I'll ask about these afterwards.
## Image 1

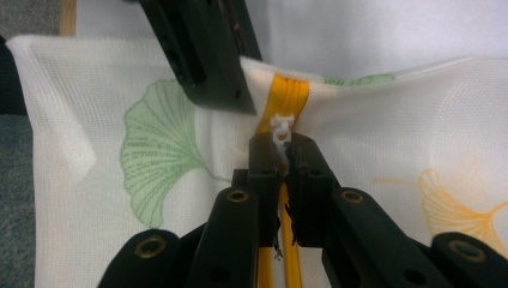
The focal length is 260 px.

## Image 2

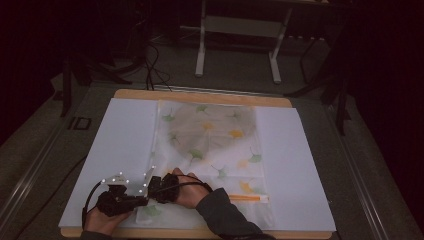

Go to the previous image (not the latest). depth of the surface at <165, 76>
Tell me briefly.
121 mm.
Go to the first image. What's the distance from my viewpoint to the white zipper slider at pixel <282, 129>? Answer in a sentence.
It's roughly 97 mm from the lens.
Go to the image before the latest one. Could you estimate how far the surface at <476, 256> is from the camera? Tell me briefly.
54 mm, roughly.
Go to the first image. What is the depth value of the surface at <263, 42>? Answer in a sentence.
It's roughly 125 mm from the lens.
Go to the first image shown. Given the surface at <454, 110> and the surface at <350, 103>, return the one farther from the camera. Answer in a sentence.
I'd go with the surface at <454, 110>.
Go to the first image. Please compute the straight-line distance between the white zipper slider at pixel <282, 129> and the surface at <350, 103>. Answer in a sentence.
That's roughly 28 mm.
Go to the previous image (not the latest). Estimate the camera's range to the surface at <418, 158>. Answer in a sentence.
It's roughly 123 mm from the lens.
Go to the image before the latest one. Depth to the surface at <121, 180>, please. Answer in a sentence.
The depth is 120 mm.
